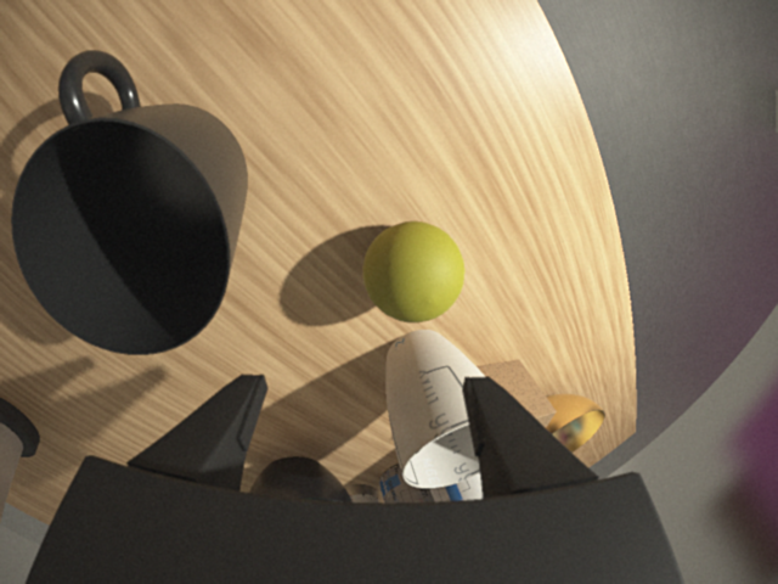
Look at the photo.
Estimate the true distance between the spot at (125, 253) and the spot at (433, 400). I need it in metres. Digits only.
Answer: 0.198
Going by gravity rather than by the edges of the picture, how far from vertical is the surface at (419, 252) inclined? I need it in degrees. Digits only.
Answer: 38
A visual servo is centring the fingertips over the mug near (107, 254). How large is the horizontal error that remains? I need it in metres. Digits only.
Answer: 0.101
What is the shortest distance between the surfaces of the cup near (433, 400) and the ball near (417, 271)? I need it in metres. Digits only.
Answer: 0.034
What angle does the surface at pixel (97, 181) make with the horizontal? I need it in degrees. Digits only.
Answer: 86
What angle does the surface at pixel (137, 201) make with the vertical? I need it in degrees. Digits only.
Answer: 90
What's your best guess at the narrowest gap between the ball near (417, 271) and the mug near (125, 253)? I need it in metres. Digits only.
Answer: 0.070
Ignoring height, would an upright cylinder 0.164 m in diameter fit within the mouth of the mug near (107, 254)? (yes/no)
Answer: no
